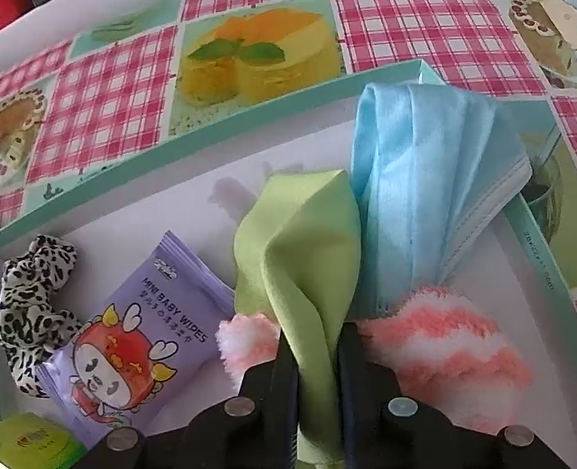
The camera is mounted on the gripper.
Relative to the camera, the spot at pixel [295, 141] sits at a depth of 0.199 meters.
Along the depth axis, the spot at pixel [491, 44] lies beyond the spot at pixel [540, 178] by 0.037 meters.
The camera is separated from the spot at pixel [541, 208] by 0.164 meters.
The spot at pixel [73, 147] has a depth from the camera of 0.239 meters.
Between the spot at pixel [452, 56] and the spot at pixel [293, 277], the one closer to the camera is the spot at pixel [293, 277].
